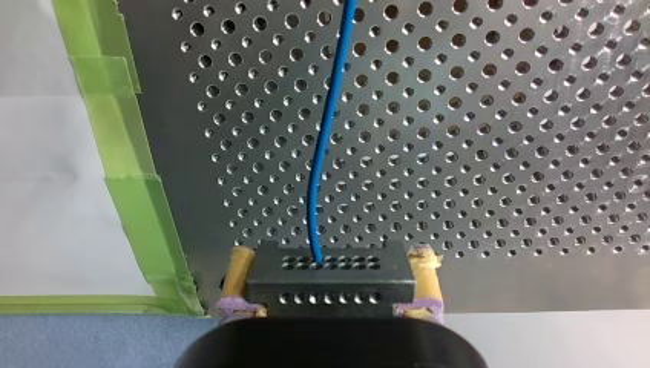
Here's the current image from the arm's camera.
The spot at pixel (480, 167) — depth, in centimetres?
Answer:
Approximately 32.9 centimetres.
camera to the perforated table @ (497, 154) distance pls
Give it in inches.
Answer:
Approximately 12.7 inches.
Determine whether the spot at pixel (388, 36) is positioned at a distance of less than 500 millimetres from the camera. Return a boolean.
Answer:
True
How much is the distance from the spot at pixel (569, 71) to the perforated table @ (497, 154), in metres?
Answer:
Approximately 0.067 metres.
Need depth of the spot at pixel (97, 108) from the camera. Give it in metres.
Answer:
Approximately 0.321 metres.
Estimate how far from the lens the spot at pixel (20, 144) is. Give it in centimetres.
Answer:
Approximately 32.7 centimetres.
